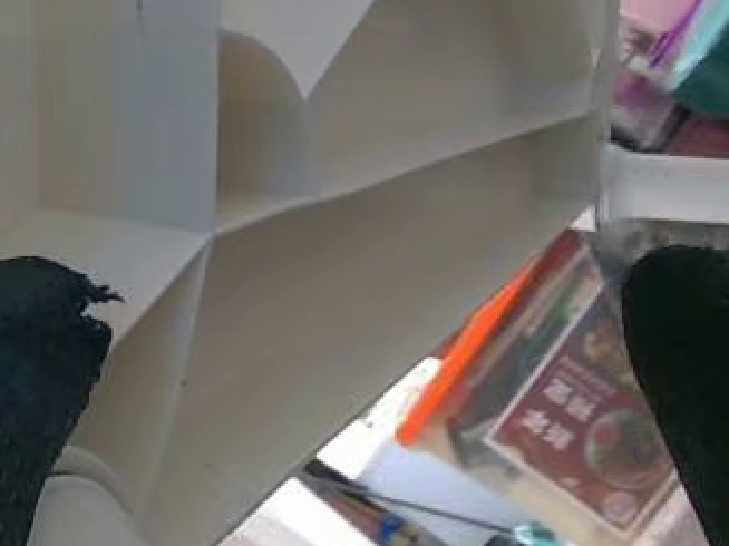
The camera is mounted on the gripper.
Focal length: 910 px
> From where this photo was taken, how far away is the point at (45,440) (centimeters)?
Depth: 8.0 centimetres.
> Along the viewing direction, how far away is the point at (1,535) (centimeters)?
Depth: 7.1 centimetres.
> What distance is the point at (110,538) from the camera at (centimeters)?
The depth is 9.5 centimetres.
> Tell me if the point at (21,261) is nearer to the camera than 16 centimetres.
yep
